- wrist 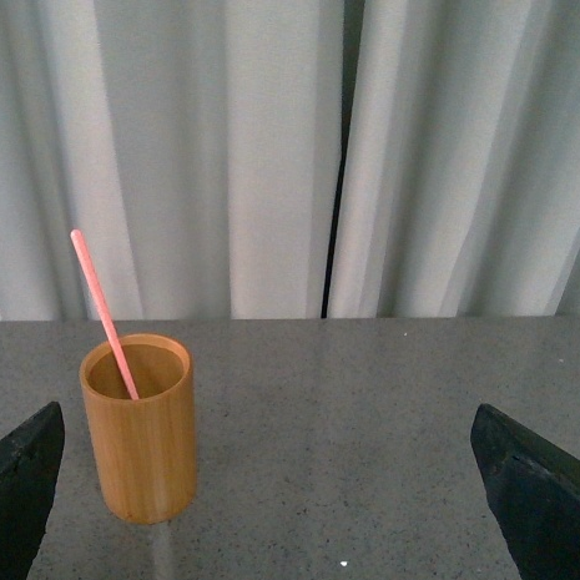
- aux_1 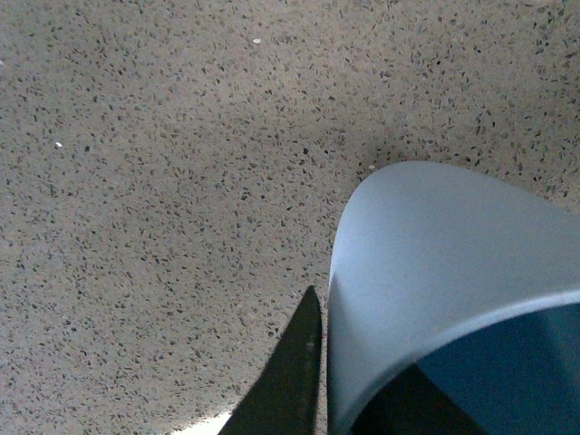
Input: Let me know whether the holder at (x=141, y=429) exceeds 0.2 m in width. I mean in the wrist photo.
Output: no
